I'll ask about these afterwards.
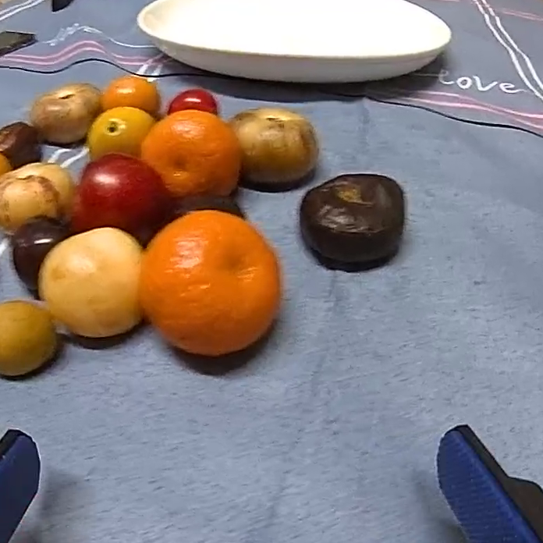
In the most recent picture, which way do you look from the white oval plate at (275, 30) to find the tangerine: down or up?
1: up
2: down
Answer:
2
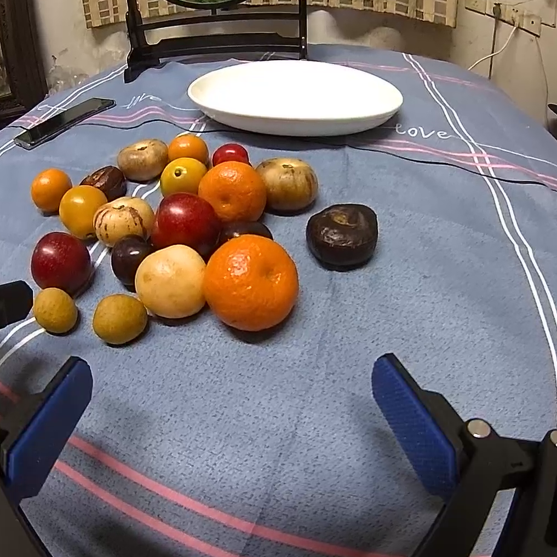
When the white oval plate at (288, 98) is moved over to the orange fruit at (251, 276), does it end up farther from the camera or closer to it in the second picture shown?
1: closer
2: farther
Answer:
1
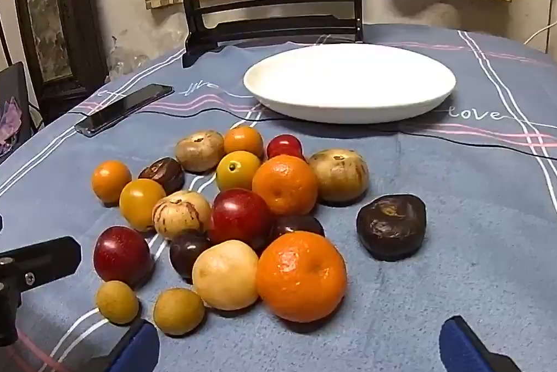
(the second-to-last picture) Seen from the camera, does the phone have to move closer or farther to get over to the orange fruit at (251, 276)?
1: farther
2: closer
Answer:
2
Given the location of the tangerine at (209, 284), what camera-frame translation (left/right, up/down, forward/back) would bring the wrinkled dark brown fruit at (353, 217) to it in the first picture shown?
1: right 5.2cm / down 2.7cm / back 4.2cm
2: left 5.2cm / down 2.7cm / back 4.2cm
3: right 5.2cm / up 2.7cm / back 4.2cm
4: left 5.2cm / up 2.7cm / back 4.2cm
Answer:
2
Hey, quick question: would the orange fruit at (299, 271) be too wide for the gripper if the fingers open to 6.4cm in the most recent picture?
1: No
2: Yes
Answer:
1
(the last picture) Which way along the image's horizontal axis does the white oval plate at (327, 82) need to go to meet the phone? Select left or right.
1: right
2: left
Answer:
2
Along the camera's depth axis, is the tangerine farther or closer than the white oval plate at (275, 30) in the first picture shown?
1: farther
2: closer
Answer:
2
